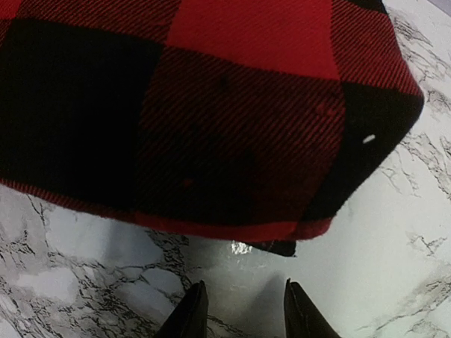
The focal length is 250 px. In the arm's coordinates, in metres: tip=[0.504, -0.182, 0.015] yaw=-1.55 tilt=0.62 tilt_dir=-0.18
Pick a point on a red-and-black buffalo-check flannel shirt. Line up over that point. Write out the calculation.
Red-and-black buffalo-check flannel shirt: pixel (211, 108)
Spot straight below the gripper: (244, 290)
Offset right in the picture ≈ -0.013 m
Offset up in the picture ≈ 0.054 m
Picture right, in the arm's axes = (cos(yaw), sin(yaw)) = (cos(-1.55), sin(-1.55)) = (0.021, -1.000)
Picture up, in the arm's axes = (-sin(yaw), cos(yaw)) = (1.000, 0.021)
Move = offset right × picture right + offset up × picture up = -0.013 × (0.021, -1.000) + 0.054 × (1.000, 0.021) = (0.054, 0.014) m
Target = tip + move = (0.504, -0.182) + (0.054, 0.014) = (0.558, -0.168) m
Distance to move = √(0.054² + 0.014²) = 0.056 m
Already lined up (within 0.02 m)? 0.056 ≥ 0.02, so no
